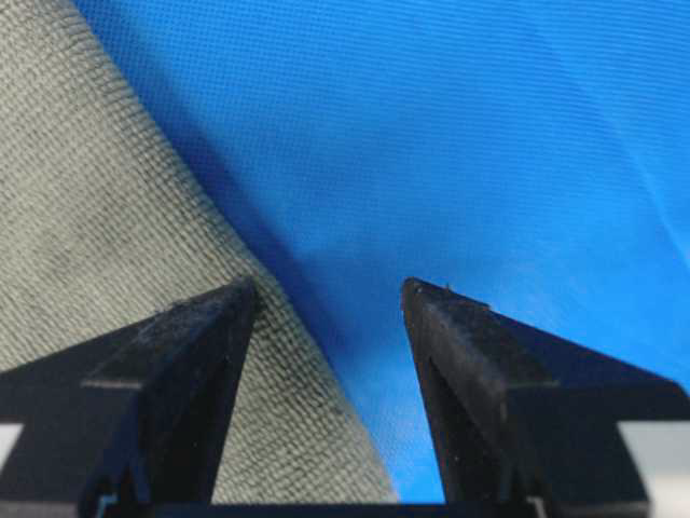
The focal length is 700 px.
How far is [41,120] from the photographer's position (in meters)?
0.14

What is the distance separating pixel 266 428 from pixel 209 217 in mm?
52

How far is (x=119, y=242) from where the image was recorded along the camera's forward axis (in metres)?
0.15

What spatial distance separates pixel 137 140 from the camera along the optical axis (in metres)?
0.15

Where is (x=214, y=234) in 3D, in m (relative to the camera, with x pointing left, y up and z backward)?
(0.028, 0.008, -0.156)

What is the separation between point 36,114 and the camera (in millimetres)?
145

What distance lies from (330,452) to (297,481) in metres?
0.01

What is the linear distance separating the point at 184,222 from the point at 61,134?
0.101ft

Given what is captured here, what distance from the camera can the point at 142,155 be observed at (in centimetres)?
14.8

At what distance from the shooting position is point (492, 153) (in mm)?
167

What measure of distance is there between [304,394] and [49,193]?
69 mm

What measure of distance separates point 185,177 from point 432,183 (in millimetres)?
57

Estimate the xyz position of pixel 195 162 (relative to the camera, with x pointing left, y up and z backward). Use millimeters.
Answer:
(33, 24, -158)

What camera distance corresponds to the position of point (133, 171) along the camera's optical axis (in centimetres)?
14.7

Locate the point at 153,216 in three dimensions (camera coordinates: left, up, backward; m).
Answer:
(0.040, 0.011, -0.148)

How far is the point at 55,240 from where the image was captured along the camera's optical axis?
0.15 meters

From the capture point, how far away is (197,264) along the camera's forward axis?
0.543 feet
